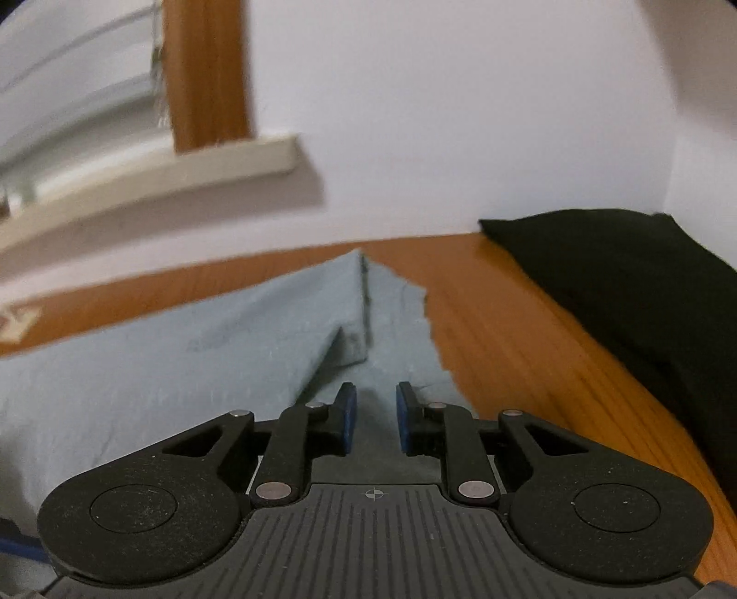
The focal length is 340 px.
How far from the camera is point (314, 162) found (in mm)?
299

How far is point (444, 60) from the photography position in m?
0.26

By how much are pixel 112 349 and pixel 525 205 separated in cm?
40.9

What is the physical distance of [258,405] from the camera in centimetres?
15.7

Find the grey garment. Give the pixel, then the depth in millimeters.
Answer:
(161, 360), 197 millimeters

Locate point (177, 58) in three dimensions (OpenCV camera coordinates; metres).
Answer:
(-0.164, -0.218, 0.204)

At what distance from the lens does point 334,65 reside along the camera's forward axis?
0.25 meters

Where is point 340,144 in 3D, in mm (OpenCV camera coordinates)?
(-30, -158, 294)

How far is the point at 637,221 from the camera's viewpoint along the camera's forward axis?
32.3 centimetres

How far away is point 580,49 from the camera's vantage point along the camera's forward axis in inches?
9.77

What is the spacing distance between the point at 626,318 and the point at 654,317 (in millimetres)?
24

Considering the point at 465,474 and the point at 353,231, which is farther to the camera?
the point at 353,231

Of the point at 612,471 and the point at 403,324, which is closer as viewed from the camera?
the point at 612,471

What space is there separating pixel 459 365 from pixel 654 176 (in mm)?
423

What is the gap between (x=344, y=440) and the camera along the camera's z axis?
87 mm

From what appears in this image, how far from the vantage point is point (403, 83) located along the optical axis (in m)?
0.27

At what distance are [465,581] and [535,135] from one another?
0.39 meters

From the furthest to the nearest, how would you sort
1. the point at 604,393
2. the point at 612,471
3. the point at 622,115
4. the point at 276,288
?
the point at 622,115 > the point at 276,288 > the point at 604,393 > the point at 612,471
